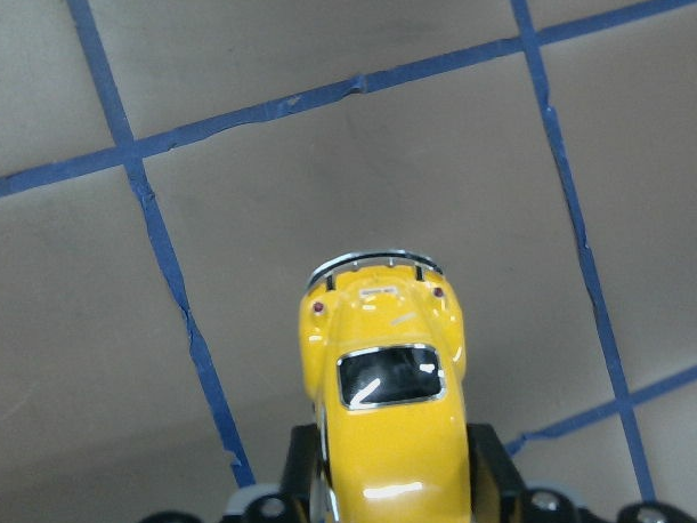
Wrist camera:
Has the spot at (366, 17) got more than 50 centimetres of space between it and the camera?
No
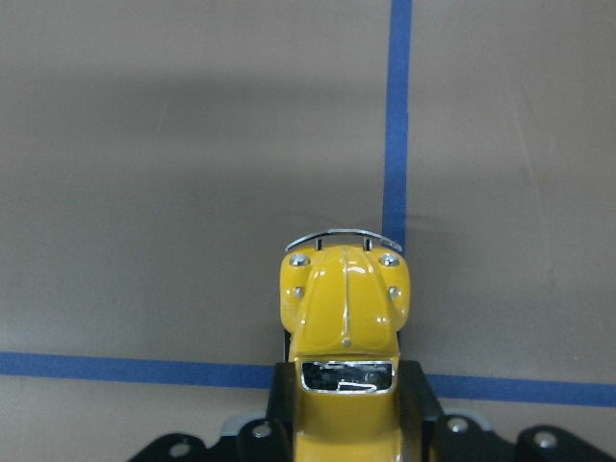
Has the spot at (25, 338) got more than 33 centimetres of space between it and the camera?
No
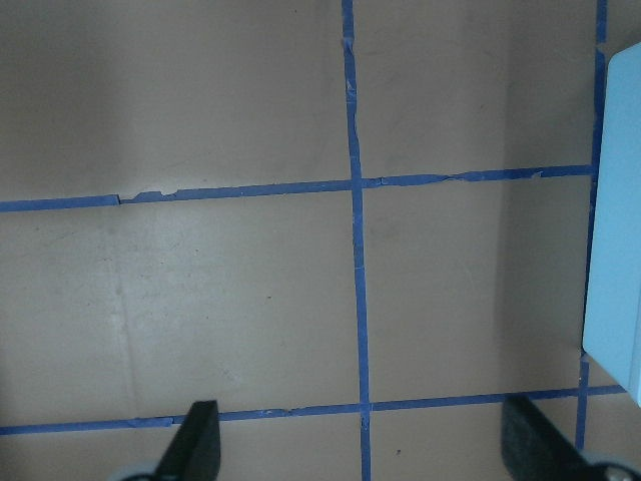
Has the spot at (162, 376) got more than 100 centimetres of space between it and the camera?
No
